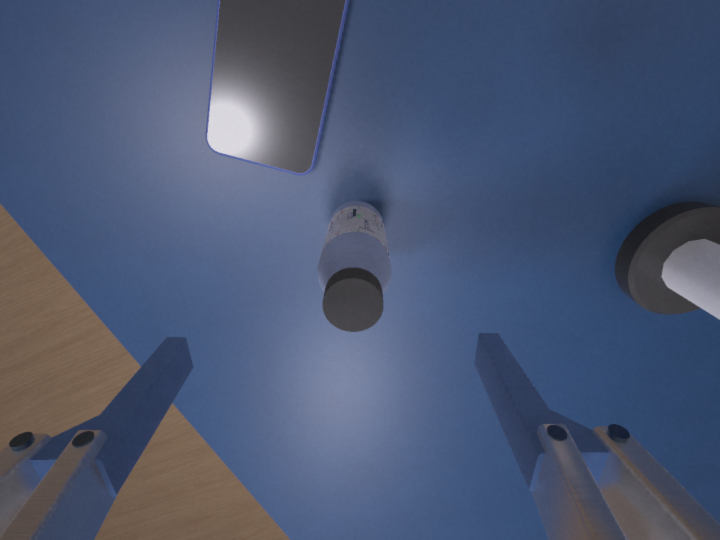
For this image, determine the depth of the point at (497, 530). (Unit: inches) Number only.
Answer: 17.8
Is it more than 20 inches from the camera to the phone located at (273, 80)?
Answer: no
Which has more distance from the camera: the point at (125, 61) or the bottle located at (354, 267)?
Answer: point at (125, 61)
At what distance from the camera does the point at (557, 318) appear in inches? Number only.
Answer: 13.0
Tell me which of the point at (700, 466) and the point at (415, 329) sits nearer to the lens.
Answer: point at (415, 329)
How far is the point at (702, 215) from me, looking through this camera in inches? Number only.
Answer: 10.7
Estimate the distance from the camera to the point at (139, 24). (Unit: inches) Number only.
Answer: 9.6
